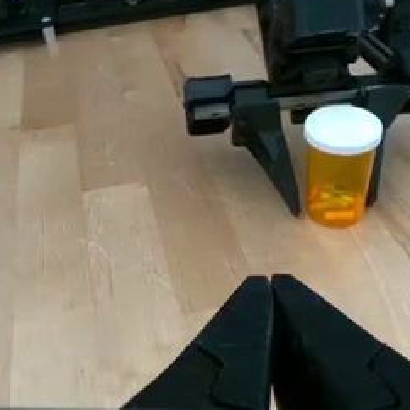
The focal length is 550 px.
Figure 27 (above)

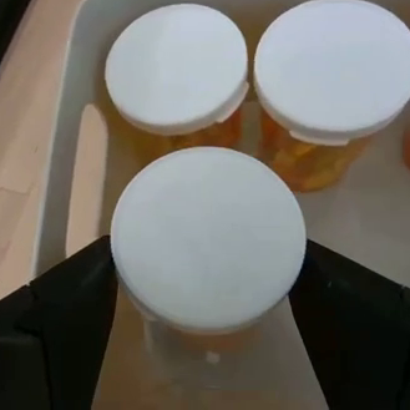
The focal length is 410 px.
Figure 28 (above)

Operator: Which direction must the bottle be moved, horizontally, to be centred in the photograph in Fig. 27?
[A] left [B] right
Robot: A
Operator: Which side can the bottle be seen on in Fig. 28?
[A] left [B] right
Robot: B
